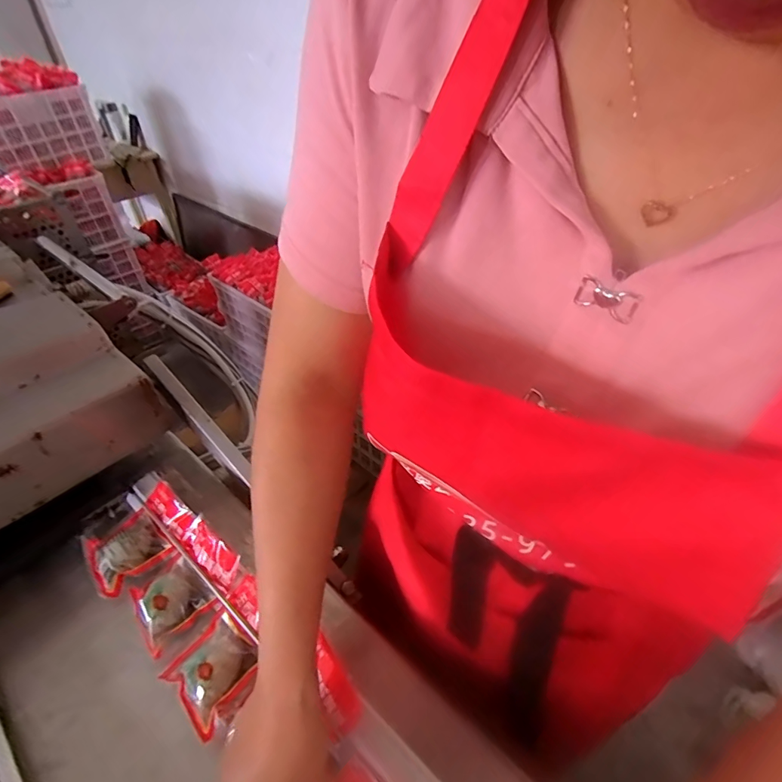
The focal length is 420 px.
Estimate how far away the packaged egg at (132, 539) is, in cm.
49.7
